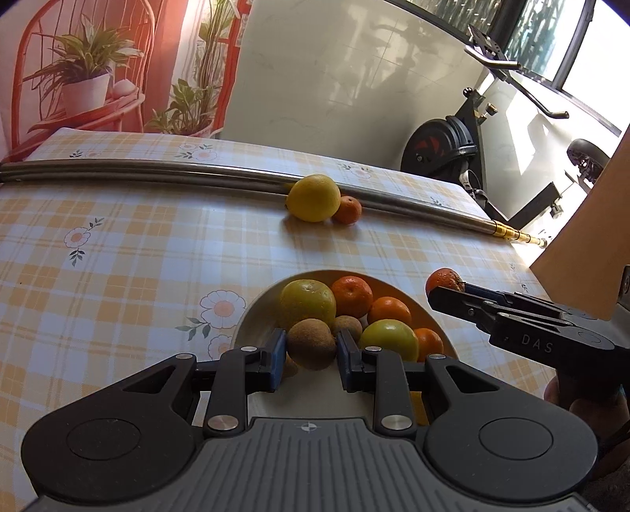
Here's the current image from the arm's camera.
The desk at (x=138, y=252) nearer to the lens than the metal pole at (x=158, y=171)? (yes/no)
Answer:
Yes
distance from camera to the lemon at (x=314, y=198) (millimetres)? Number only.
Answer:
325
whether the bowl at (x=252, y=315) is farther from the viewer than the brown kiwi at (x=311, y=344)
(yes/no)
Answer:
Yes
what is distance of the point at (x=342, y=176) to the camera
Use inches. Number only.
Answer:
18.6
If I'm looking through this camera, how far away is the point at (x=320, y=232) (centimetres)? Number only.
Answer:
34.8
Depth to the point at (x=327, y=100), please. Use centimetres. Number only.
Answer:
129.8
